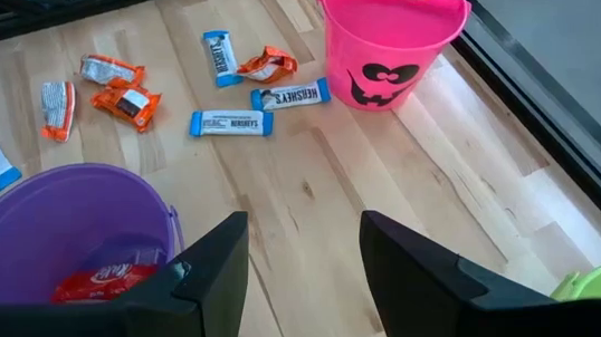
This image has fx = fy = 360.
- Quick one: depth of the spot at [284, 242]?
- 36.4cm
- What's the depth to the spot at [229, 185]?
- 38.8cm
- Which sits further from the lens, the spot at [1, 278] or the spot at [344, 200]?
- the spot at [344, 200]
